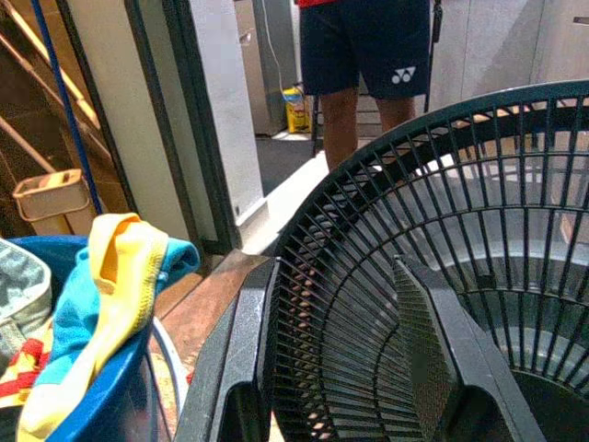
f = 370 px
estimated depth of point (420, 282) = 92 millimetres
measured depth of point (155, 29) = 971 millimetres
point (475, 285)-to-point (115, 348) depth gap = 31 millimetres
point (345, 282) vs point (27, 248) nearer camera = Point (345, 282)
